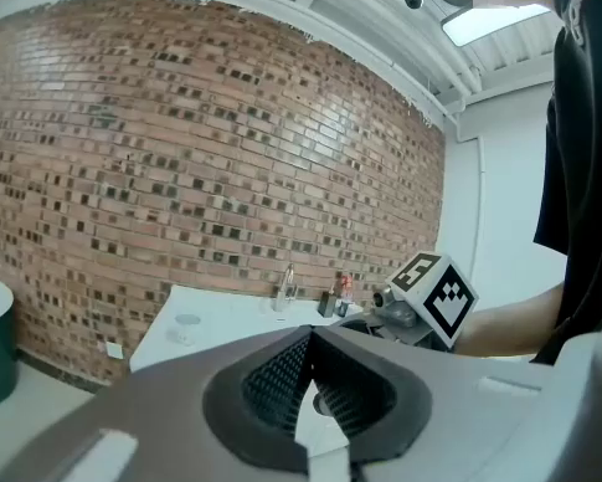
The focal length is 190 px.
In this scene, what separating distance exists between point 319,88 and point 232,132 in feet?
1.963

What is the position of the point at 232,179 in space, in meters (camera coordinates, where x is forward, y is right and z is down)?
(0.828, -0.320, -0.284)

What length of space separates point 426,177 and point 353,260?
1.019 metres

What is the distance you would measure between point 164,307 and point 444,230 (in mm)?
2003

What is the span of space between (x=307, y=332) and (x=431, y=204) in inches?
69.44

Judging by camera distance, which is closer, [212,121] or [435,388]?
[435,388]

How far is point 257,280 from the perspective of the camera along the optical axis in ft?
3.025

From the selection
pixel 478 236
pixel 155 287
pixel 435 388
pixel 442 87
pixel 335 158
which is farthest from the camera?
pixel 442 87

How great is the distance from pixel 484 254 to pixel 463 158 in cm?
90.4

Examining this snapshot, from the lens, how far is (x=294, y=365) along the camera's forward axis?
0.268ft

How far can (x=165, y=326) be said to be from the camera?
20.42 inches

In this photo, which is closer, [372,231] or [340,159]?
[340,159]

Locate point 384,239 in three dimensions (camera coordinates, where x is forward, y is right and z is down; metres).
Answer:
(1.213, 0.569, -0.011)

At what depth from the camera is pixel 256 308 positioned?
0.856 meters

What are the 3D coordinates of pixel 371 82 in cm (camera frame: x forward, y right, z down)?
(106.7, 50.3, -116.6)

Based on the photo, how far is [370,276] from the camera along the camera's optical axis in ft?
3.933

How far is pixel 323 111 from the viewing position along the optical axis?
3.130 feet

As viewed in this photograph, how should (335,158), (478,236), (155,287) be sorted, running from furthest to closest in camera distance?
(478,236), (335,158), (155,287)

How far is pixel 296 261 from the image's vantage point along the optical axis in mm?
989

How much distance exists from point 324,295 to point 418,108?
1.770 m

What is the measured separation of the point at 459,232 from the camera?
1283mm

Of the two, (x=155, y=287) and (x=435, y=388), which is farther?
(x=155, y=287)

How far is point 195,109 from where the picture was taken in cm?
71.9
